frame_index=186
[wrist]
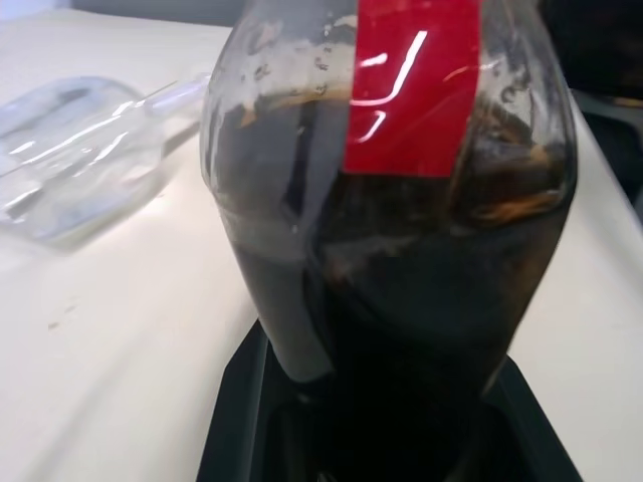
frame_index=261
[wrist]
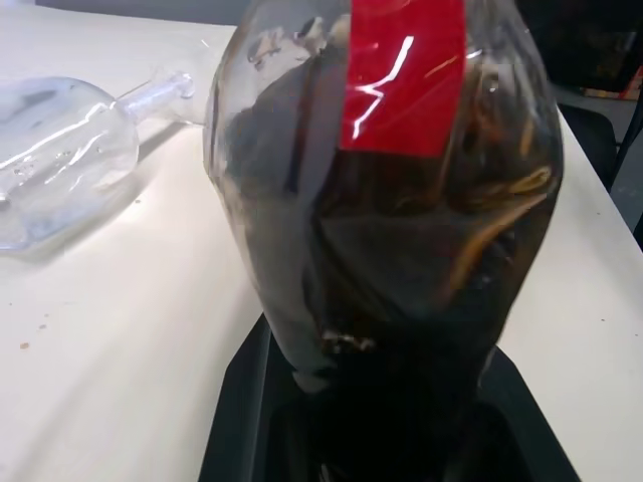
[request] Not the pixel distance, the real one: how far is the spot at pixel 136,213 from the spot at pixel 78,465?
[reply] 14.6 cm
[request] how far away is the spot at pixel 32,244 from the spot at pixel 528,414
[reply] 24.4 cm
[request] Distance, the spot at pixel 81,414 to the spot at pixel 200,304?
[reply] 6.3 cm
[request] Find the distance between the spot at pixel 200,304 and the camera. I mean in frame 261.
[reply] 18.7 cm
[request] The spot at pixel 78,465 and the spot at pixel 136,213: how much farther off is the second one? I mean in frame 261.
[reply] 10.8 cm
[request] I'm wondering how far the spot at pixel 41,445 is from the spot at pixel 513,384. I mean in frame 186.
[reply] 16.0 cm
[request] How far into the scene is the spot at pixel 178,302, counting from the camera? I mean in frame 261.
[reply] 18.8 cm
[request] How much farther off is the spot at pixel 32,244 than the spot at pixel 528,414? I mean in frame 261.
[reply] 14.7 cm
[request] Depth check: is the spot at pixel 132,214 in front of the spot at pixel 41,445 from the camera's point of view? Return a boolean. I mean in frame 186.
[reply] False
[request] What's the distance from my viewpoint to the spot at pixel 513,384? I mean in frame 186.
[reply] 7.0 cm
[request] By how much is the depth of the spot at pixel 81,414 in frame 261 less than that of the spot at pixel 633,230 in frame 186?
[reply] 10.2 cm
